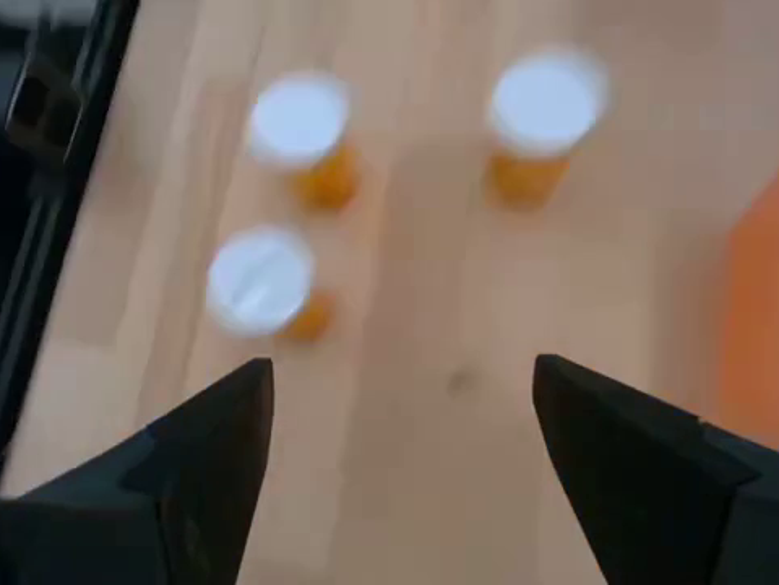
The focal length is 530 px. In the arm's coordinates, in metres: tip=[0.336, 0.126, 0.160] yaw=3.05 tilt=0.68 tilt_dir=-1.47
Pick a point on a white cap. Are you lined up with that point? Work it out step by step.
White cap: pixel (262, 267)
Spot straight below the gripper: (431, 428)
Offset right in the picture ≈ -0.068 m
Offset up in the picture ≈ 0.063 m
Picture right, in the arm's axes = (cos(yaw), sin(yaw)) = (cos(3.05), sin(3.05)) = (-0.996, 0.091)
Picture up, in the arm's axes = (-sin(yaw), cos(yaw)) = (-0.091, -0.996)
Move = offset right · picture right + offset up · picture up = -0.068 · (-0.996, 0.091) + 0.063 · (-0.091, -0.996) = (0.062, -0.069) m
Target = tip + move = (0.336, 0.126) + (0.062, -0.069) = (0.398, 0.057) m
Distance to move = √(0.062² + (-0.069)²) = 0.093 m
Lined up (within 0.02 m)? 0.093 ≥ 0.02, so no
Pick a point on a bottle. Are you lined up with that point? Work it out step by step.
Bottle: pixel (547, 106)
Spot straight below the gripper: (431, 428)
Offset right in the picture ≈ 0.056 m
Offset up in the picture ≈ 0.131 m
Picture right, in the arm's axes = (cos(yaw), sin(yaw)) = (cos(3.05), sin(3.05)) = (-0.996, 0.091)
Picture up, in the arm's axes = (-sin(yaw), cos(yaw)) = (-0.091, -0.996)
Move = offset right · picture right + offset up · picture up = 0.056 · (-0.996, 0.091) + 0.131 · (-0.091, -0.996) = (-0.068, -0.125) m
Target = tip + move = (0.336, 0.126) + (-0.068, -0.125) = (0.268, 0.001) m
Distance to move = √((-0.068)² + (-0.125)²) = 0.142 m
Lined up (within 0.02 m)? 0.142 ≥ 0.02, so no
